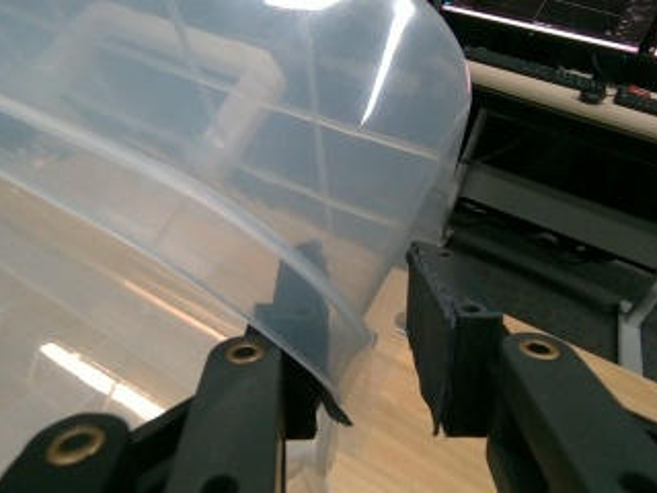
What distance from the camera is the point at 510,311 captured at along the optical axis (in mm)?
1576

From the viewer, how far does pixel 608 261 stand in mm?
1958

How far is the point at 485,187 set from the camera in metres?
1.69

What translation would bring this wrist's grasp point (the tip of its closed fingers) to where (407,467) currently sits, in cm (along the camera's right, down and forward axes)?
(4.9, 15.4, 21.4)

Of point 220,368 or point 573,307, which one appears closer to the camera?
point 220,368

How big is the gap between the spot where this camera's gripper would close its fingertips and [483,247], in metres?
1.91

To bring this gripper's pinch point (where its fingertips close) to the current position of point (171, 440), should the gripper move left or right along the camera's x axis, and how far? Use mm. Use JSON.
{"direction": "left", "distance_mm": 32}

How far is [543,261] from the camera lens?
187.6 cm

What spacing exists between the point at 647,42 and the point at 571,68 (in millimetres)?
220

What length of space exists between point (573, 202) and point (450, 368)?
1.72 meters

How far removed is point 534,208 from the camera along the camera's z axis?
1.64 metres

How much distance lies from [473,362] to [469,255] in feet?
6.01

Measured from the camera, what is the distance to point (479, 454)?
0.34 metres

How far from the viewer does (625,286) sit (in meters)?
1.83

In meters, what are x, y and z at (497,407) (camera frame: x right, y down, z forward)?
(0.028, 0.027, 0.074)

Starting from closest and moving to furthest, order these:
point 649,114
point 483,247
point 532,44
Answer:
point 649,114
point 532,44
point 483,247

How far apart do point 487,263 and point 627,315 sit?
0.51 meters

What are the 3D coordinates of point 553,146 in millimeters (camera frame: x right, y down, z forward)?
(879, -389, 1734)

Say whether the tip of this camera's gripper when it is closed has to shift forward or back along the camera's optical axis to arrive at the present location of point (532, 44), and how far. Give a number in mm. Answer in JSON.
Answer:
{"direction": "forward", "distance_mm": 1359}

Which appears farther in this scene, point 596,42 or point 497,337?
point 596,42

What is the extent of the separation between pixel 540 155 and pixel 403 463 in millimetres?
1716

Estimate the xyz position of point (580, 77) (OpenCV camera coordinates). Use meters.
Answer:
(0.738, -0.497, 1.299)

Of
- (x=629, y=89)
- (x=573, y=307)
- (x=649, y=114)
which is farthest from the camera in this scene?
(x=573, y=307)

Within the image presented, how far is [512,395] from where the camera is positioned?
65mm

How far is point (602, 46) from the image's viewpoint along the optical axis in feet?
4.25

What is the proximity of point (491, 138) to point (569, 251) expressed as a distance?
64.5 cm

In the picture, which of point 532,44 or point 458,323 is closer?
point 458,323
